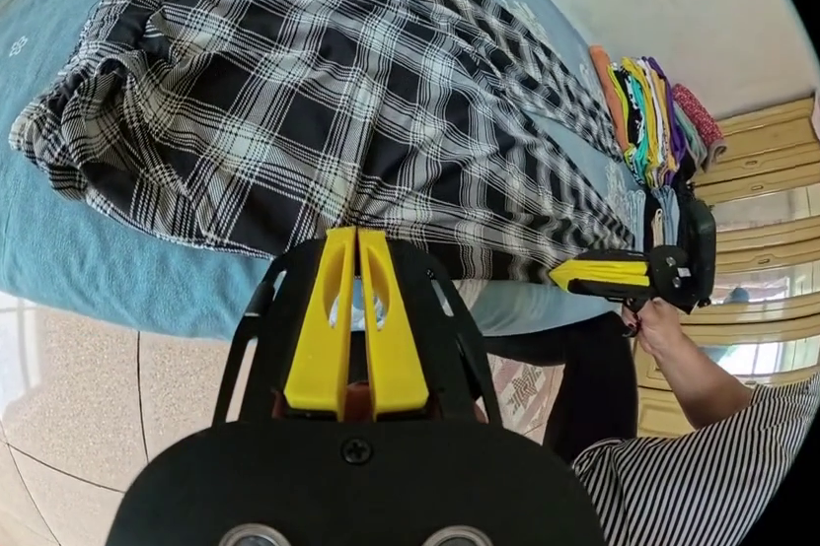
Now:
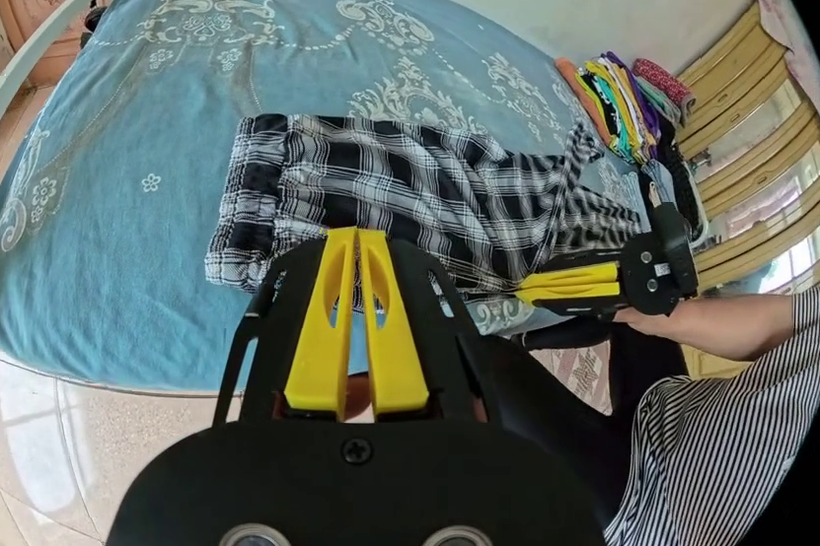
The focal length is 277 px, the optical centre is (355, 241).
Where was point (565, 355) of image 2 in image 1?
[509, 363]
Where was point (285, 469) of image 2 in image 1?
on the gripper
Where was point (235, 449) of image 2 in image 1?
on the gripper
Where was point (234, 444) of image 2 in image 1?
on the gripper
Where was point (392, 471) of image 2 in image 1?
on the gripper
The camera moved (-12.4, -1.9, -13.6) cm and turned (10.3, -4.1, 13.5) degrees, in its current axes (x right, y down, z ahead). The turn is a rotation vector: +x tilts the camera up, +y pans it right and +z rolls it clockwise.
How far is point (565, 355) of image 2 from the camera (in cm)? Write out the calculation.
Match in image 1: (509, 363)
Lens distortion: too large to triangulate
Depth by eye ≈ 118.9 cm
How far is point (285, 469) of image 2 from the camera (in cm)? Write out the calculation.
Match in image 1: it moves with the camera, so can't triangulate
Depth by eye ≈ 4.3 cm
